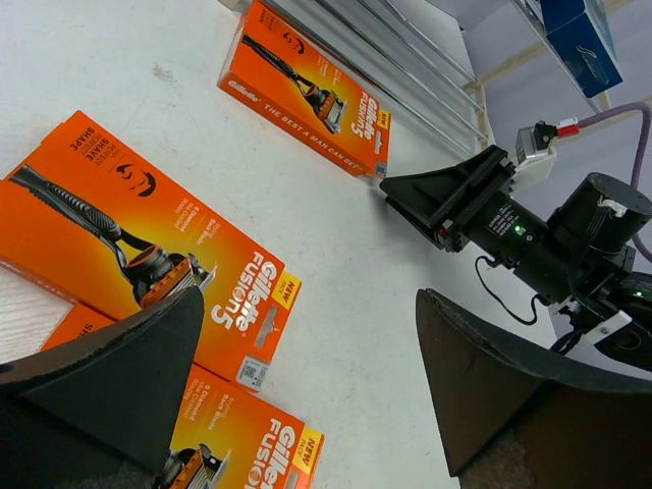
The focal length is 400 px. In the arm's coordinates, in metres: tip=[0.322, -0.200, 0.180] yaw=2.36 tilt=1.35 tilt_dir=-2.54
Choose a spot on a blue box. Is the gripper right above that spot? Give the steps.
Blue box: at (578, 33)
Where the gripper would land: (157, 346)
Offset right in the picture: about 0.256 m
Offset up in the picture: about 0.288 m
Picture right, in the arm's axes = (cos(yaw), sin(yaw)) = (cos(2.36), sin(2.36)) = (-0.710, 0.704)
Picture up, in the arm's axes = (-sin(yaw), cos(yaw)) = (-0.704, -0.710)
Move = offset right * picture right + offset up * picture up = 0.256 * (-0.710, 0.704) + 0.288 * (-0.704, -0.710) = (-0.385, -0.024) m
Target = tip + move = (0.322, -0.200) + (-0.385, -0.024) = (-0.063, -0.224) m
Length of the move = sqrt((-0.385)^2 + (-0.024)^2) = 0.386 m
Lined up (within 0.02 m)? 0.386 >= 0.02, so no
